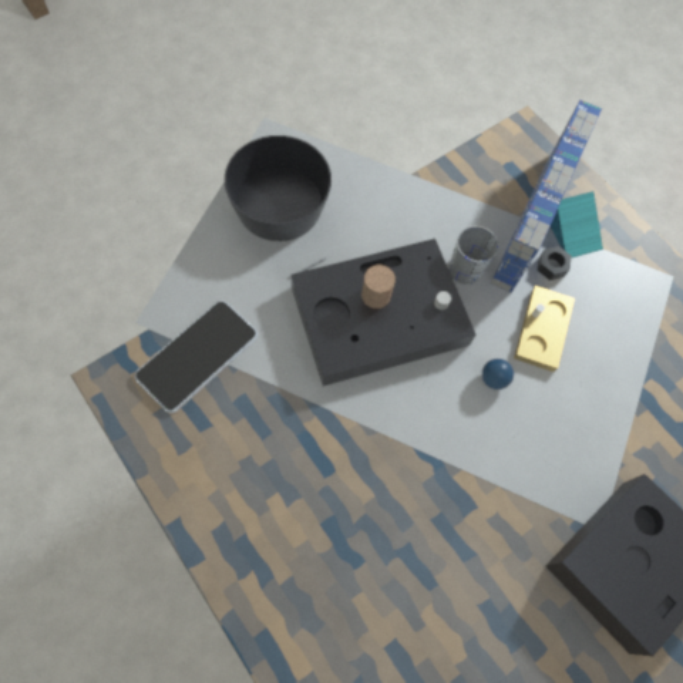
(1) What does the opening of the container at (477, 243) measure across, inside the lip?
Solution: About 5.0 cm
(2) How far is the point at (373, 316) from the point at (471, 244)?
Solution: About 17.7 cm
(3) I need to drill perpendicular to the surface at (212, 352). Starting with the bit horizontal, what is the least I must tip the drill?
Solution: About 90 deg
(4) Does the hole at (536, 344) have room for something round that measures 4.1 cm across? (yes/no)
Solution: No
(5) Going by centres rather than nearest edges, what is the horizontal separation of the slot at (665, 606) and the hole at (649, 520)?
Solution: About 8.9 cm
